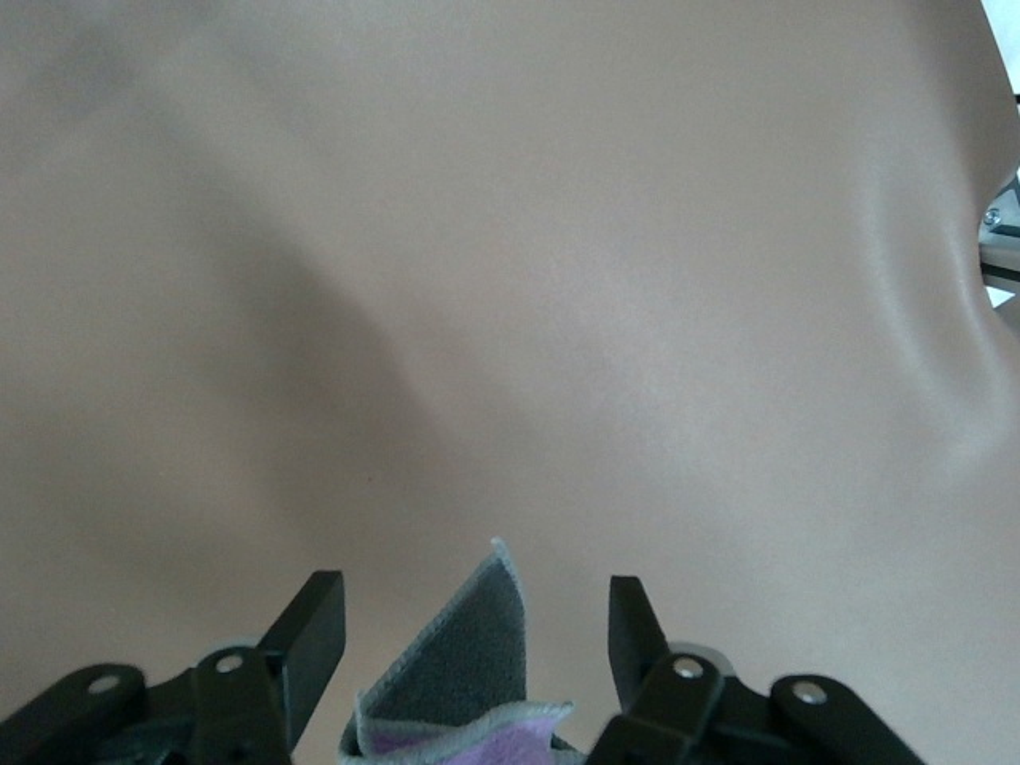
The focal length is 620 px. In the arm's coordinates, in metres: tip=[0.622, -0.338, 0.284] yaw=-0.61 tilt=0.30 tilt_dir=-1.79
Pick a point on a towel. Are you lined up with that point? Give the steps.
Towel: at (456, 678)
Spot straight below the gripper: (449, 336)
Offset right in the image: about -0.006 m
Offset up in the image: about -0.030 m
Image right, in the arm's axes = (cos(yaw), sin(yaw)) = (cos(-0.61), sin(-0.61)) = (0.820, -0.573)
Image up, in the arm's axes = (-sin(yaw), cos(yaw)) = (0.573, 0.820)
Move = offset right * image right + offset up * image up = -0.006 * (0.820, -0.573) + (-0.030) * (0.573, 0.820) = (-0.022, -0.021) m
Goal = tip + move = (0.622, -0.338) + (-0.022, -0.021) = (0.600, -0.359) m
Length of the move = sqrt((-0.022)^2 + (-0.021)^2) = 0.030 m
Lined up (within 0.02 m)? 0.030 >= 0.02, so no
